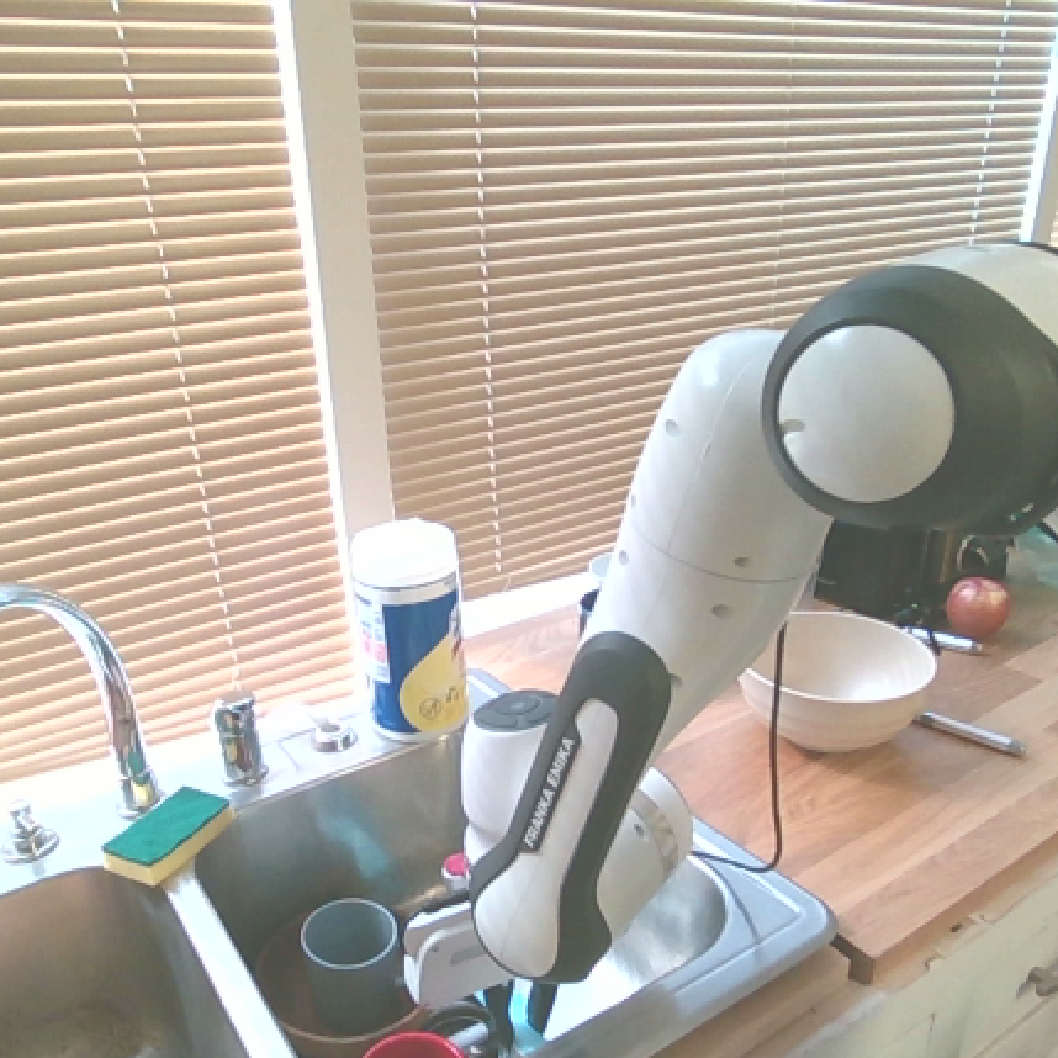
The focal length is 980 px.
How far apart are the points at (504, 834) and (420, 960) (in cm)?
13.0
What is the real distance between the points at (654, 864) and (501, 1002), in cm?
25.2
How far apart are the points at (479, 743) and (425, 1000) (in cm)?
22.8
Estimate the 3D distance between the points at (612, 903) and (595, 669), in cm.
16.3
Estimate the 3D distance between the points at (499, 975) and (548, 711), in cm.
24.5
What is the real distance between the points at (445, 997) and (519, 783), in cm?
21.1
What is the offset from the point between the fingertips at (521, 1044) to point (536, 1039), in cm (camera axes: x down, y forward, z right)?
-0.9, -1.1, 1.2
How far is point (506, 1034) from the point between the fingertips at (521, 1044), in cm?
3.9
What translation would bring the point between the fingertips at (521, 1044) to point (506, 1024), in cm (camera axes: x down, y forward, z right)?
-3.2, -3.3, -1.5
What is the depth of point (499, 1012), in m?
0.82
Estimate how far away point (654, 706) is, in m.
0.54
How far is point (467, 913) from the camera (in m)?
0.78
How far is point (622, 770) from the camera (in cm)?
55.4
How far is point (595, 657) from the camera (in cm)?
55.2
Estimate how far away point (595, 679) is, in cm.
55.1
